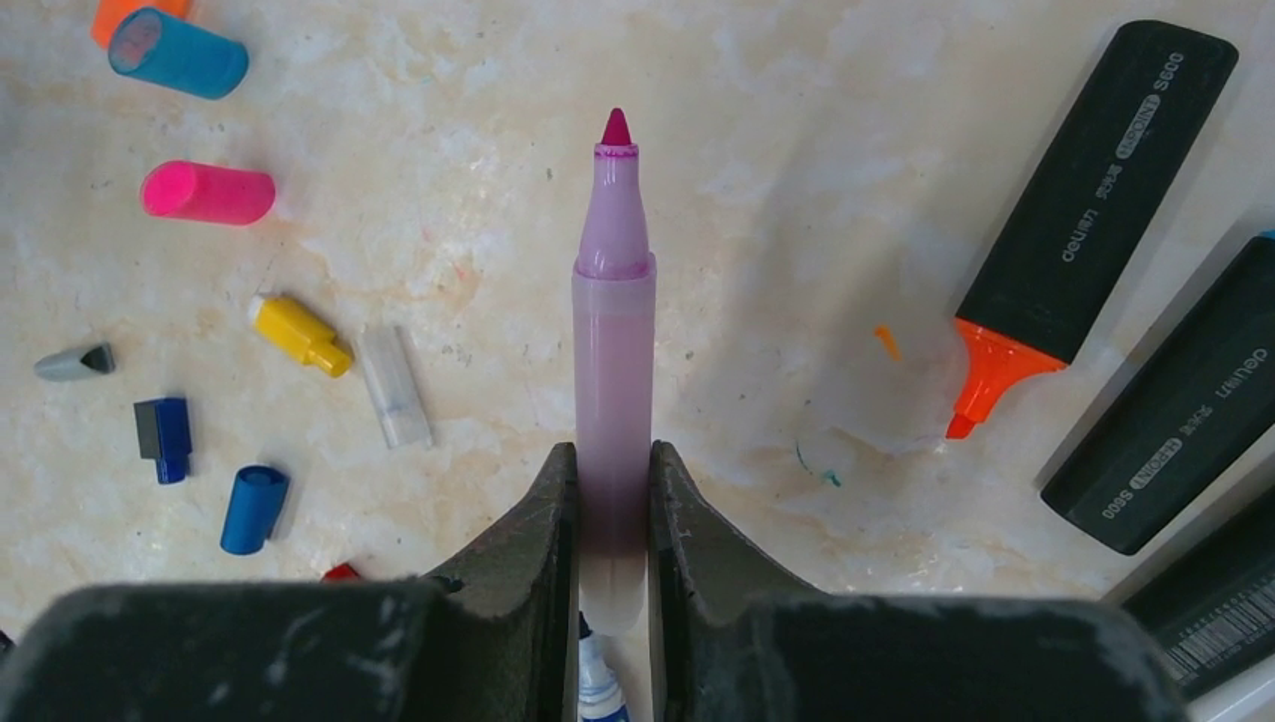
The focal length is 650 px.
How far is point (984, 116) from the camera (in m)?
0.160
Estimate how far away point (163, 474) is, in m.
0.252
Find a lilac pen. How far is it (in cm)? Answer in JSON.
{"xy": [612, 279], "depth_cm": 10.4}
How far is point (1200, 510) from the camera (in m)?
0.156
